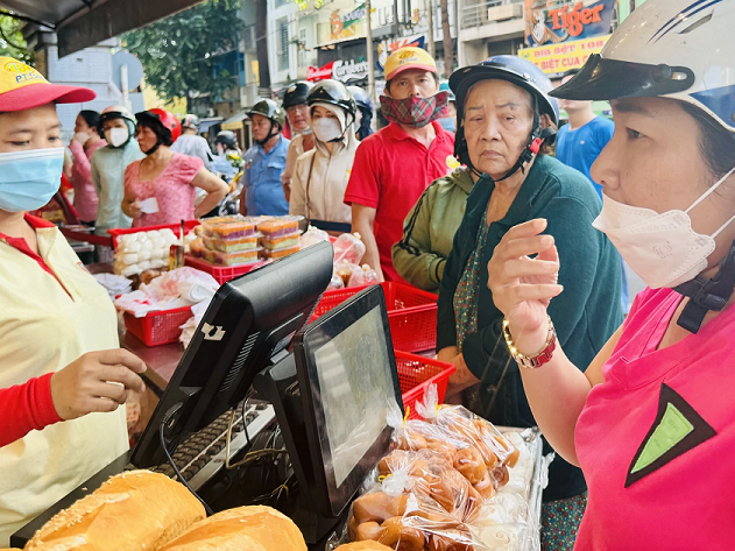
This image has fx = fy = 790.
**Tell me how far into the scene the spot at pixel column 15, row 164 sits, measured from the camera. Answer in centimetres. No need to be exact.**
around 116cm

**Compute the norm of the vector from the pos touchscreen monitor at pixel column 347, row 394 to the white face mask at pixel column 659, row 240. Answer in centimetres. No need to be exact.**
around 38cm

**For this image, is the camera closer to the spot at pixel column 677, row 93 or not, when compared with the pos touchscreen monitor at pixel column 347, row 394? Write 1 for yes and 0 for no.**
1

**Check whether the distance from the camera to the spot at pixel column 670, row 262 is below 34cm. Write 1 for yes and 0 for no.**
0

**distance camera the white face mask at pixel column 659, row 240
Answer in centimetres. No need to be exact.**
around 81cm

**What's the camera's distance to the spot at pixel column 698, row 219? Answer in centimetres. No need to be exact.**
around 79cm

